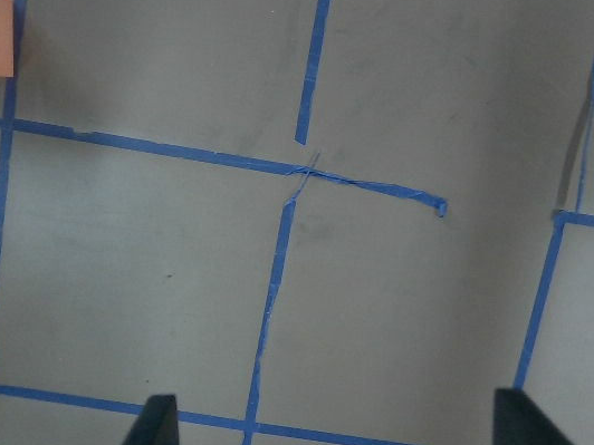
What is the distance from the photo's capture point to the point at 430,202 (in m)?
0.451

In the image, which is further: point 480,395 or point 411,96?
point 480,395

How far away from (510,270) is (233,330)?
0.253 metres

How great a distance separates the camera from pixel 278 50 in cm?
42.6

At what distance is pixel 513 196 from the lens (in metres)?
0.451

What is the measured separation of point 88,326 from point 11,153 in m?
0.163

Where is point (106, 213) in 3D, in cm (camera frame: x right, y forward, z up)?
(-16.4, 44.5, 0.8)

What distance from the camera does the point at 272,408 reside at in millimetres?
480

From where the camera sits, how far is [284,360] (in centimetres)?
47.2

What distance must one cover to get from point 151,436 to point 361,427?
402 millimetres

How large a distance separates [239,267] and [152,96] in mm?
163

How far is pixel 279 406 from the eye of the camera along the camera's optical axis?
0.480 m

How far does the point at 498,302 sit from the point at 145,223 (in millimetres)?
320

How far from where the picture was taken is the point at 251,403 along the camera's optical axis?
47.9cm

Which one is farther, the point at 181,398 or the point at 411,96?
the point at 181,398

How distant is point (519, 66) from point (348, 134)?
0.153 metres

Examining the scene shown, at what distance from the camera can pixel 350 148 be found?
0.441 meters

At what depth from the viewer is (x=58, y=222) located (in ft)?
1.462

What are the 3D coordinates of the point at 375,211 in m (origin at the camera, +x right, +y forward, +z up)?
(0.068, 0.451, 0.010)

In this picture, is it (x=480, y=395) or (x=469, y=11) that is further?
(x=480, y=395)

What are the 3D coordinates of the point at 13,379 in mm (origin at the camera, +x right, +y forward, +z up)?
(-257, 469, -143)
